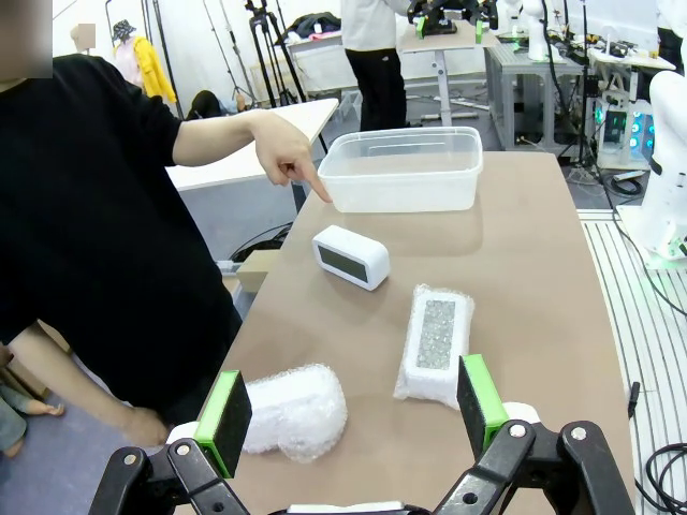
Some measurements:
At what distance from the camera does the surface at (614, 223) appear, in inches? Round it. 32 in
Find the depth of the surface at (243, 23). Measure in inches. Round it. 140 in
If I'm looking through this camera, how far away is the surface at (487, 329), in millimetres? 540 mm
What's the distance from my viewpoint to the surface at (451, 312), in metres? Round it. 0.51 m
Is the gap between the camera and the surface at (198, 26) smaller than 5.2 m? yes
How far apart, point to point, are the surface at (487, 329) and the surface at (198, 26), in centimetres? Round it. 460 cm
